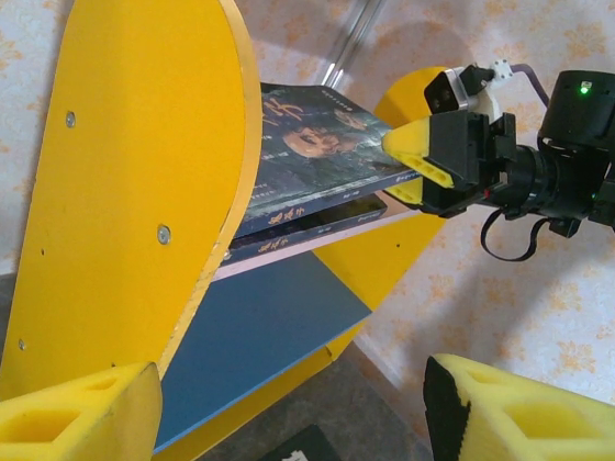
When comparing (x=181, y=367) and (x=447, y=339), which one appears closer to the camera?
(x=181, y=367)

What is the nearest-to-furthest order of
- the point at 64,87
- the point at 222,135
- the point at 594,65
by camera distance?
the point at 222,135, the point at 64,87, the point at 594,65

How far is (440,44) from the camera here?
0.725 m

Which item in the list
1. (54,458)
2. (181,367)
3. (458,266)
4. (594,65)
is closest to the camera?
(54,458)

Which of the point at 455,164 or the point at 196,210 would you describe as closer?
the point at 196,210

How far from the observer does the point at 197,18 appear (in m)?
0.211

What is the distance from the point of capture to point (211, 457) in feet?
1.901

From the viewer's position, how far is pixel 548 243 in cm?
67.9

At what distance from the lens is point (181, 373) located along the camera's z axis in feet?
1.601

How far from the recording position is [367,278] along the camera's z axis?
2.479 ft

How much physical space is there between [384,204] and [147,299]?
8.91 inches

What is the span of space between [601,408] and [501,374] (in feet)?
0.051

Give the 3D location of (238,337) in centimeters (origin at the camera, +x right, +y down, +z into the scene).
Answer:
(-9.1, 14.1, 57.2)

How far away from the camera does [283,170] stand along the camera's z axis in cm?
30.1

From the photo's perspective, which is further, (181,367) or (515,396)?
(181,367)

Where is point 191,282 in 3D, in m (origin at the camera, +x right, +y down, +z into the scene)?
(-0.066, 0.030, 0.246)

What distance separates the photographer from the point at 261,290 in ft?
2.189

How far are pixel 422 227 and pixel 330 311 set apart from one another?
0.198 m

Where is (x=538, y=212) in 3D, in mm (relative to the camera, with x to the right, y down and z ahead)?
(202, -16, 383)

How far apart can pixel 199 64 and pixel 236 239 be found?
0.100 m

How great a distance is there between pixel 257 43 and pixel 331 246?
368 mm

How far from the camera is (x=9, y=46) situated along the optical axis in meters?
0.441

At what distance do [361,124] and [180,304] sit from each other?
0.257 meters
